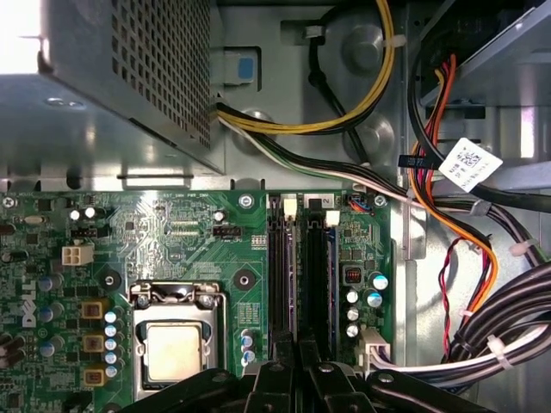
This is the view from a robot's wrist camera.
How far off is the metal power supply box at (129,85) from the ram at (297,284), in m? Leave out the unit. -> 0.131
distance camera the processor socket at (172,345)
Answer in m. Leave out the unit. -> 0.182
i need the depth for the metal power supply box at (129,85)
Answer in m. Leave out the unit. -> 0.072
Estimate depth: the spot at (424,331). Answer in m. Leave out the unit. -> 0.192
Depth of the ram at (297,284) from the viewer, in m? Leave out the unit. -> 0.178
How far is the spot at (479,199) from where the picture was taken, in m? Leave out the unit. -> 0.155
